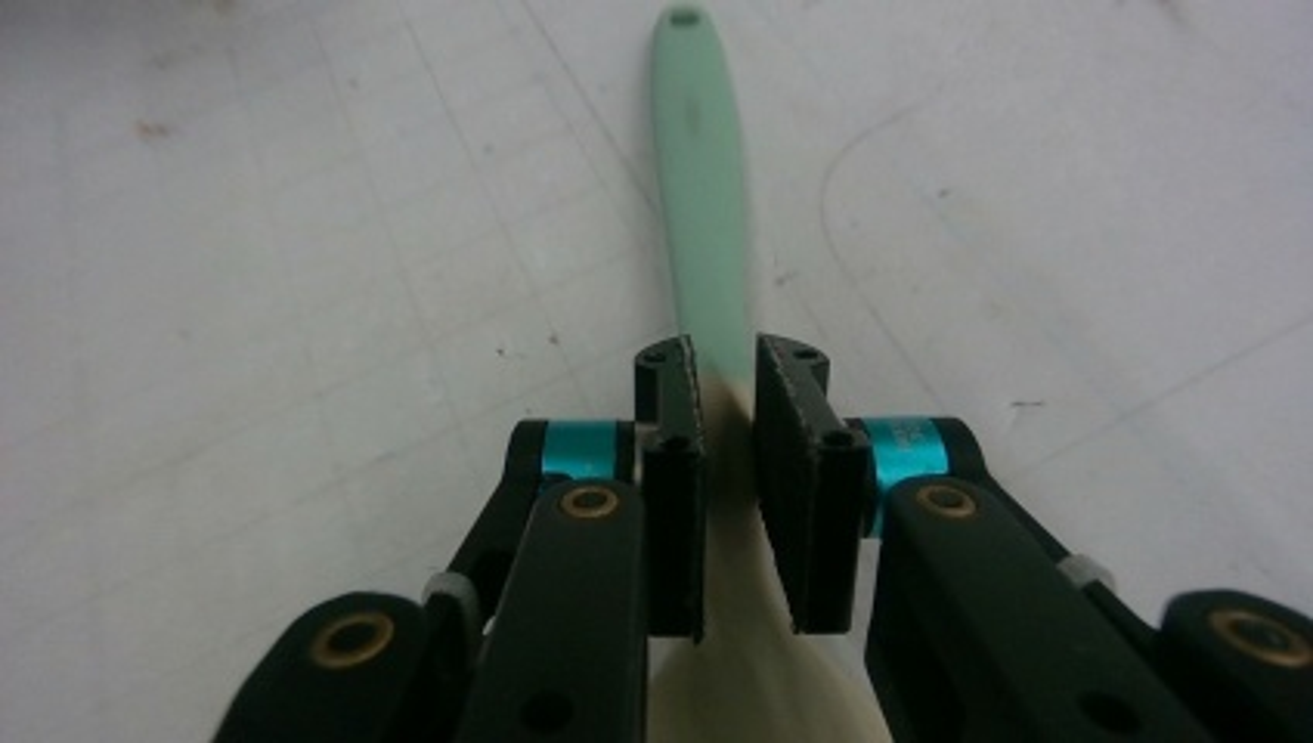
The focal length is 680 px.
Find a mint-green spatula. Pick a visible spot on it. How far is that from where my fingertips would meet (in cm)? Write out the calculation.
Where the fingertips would meet: at (708, 410), depth: about 11.2 cm
Mint-green spatula: at (704, 171), depth: about 14.6 cm
Ahead = object depth - fingertip depth = 14.6 - 11.2 = 3.4 cm
Right of the fingertips: about 0.2 cm
Down from the fingertips: about -5.0 cm
Total distance = sqrt(ahead^2 + right^2 + down^2) = sqrt(3.4^2 + 0.2^2 + (-5.0)^2) = 6.0 cm
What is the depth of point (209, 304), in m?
0.147
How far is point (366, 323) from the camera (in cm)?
14.0
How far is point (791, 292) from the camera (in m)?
0.132
